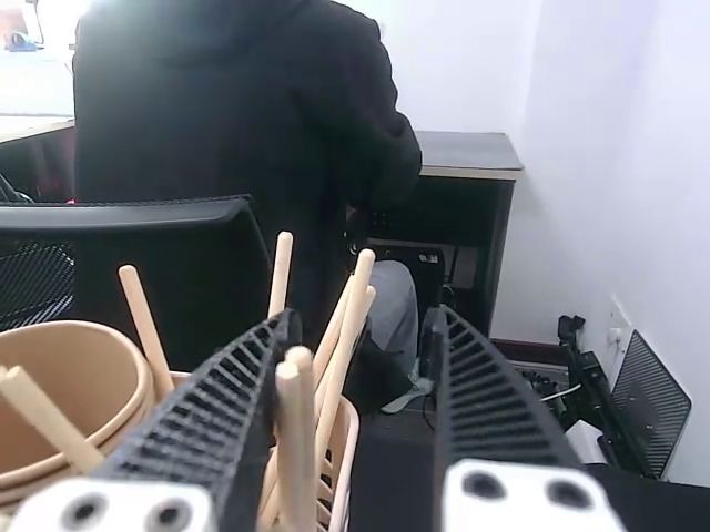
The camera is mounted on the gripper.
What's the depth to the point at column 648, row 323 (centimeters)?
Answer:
roughly 101.0 centimeters
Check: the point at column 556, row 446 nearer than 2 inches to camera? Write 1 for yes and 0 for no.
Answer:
0
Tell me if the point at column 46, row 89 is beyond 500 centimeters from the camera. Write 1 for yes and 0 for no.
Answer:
0
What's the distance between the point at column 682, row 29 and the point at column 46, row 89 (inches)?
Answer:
roughly 79.1 inches
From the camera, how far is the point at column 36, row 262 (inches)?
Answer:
roughly 41.4 inches
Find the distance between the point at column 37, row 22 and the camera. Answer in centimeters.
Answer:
roughly 186.3 centimeters
